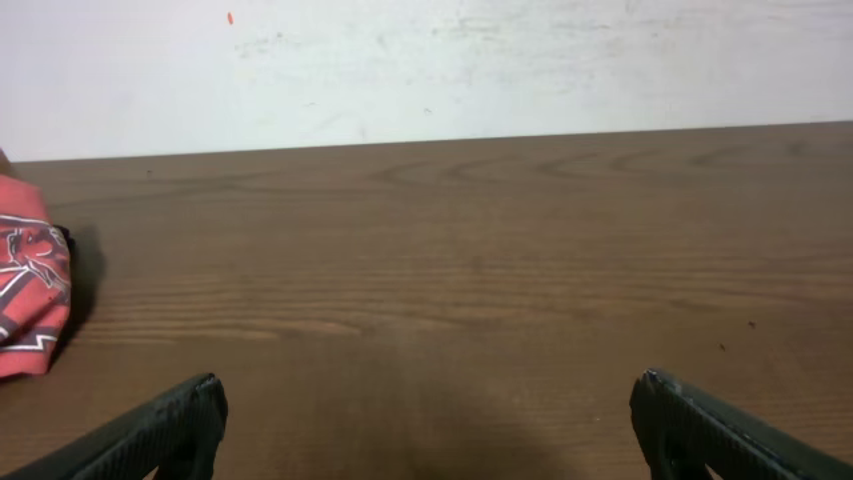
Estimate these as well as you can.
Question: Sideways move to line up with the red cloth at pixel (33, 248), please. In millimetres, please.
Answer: left: 300

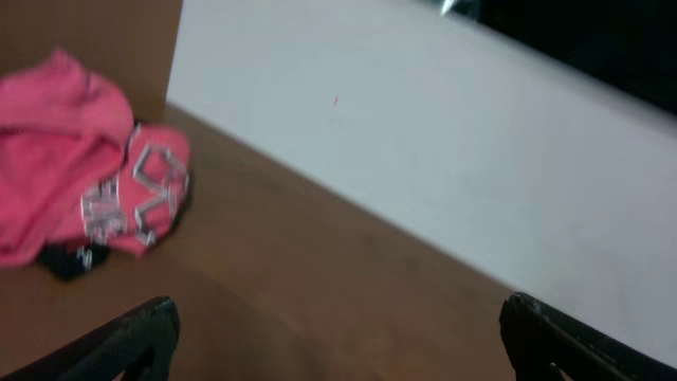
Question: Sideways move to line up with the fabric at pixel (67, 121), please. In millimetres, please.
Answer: left: 300

